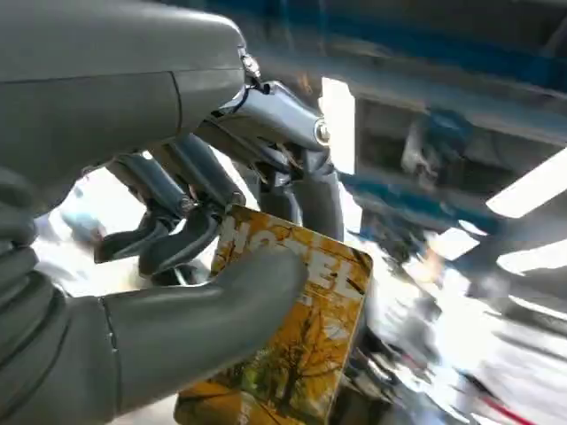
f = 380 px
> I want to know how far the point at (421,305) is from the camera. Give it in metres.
approx. 1.70 m
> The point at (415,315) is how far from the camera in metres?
approx. 1.70 m
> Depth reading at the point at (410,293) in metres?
approx. 1.69 m
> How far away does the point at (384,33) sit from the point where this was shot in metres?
approx. 1.53 m
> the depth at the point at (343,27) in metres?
approx. 1.56 m
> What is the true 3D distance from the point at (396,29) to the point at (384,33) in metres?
approx. 0.05 m
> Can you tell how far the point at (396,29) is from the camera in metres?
approx. 1.52 m
